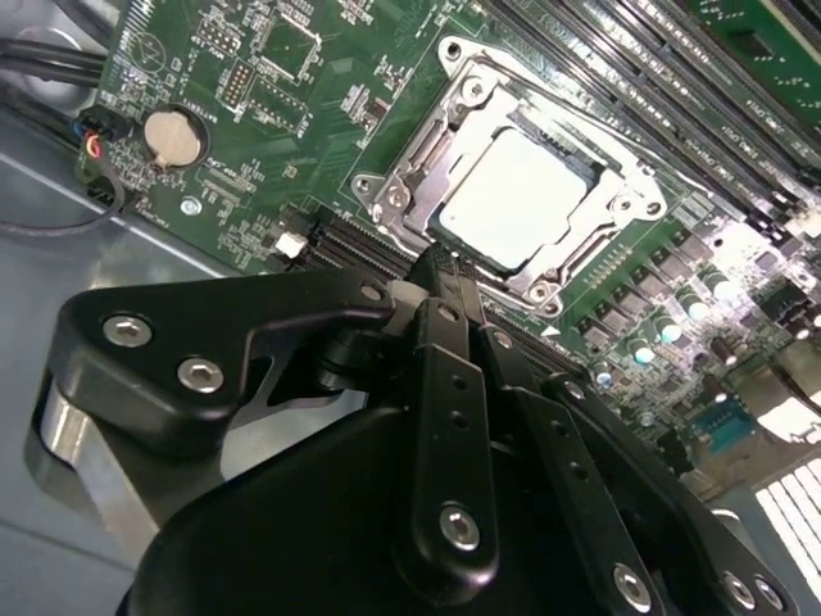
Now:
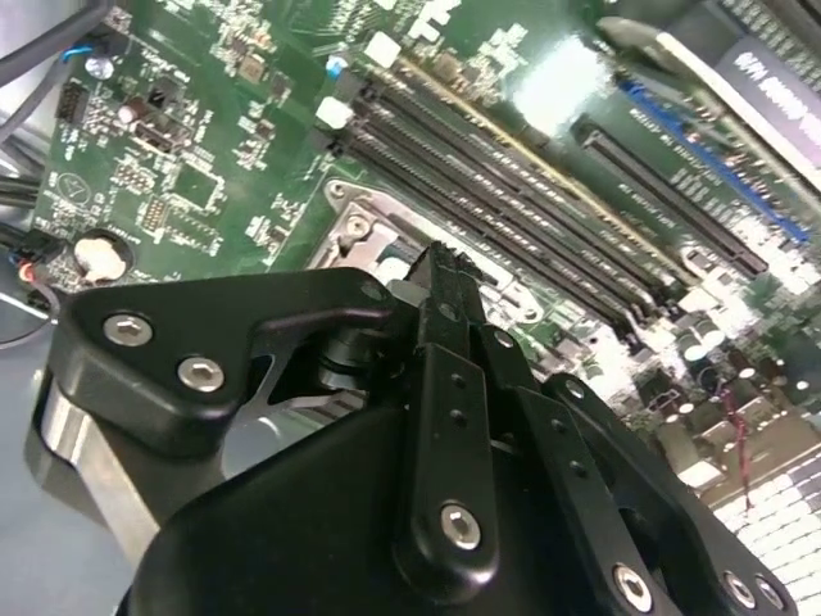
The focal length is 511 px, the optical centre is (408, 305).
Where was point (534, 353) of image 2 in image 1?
[649, 258]
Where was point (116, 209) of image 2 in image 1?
[194, 79]
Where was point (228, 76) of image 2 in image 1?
out of view
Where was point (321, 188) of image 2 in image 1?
[433, 47]
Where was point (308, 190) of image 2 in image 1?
[418, 50]
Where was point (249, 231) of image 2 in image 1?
[345, 105]
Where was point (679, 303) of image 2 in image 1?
out of view
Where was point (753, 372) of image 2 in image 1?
out of view
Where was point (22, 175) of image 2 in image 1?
[84, 47]
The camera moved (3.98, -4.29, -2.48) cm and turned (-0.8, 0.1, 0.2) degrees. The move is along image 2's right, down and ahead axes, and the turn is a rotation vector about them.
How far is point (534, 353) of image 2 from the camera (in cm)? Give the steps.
Match in image 1: (649, 258)
Lens distortion: small
Corrected for the turn = (649, 258) rotated by (0.8, -0.1, -0.2) degrees = (648, 250)
Shift in x = 648 - 534 = 114 px
Pixels from centre = 648 - 408 = 240 px
Depth = (focal length × move right - pixels from centre × move ahead) / shift = (511 × 3.98 - 240 × (-2.48)) / 114 = (2033.78 - (-595.2)) / 114 = 2628.98 / 114 = 23.1 cm
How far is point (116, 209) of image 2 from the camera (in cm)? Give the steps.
Match in image 1: (194, 79)
Lens distortion: small
Corrected for the turn = (194, 79) rotated by (0.8, -0.1, -0.2) degrees = (191, 71)
Shift in y = 71 - 209 = -138 px
Pixels from centre = 71 - 305 = -234 px
Depth = (focal length × move down - pixels from centre × move ahead) / shift = (511 × (-4.29) - (-234) × (-2.48)) / (-138) = (-2192.19 - 580.32) / (-138) = -2772.51 / (-138) = 20.1 cm
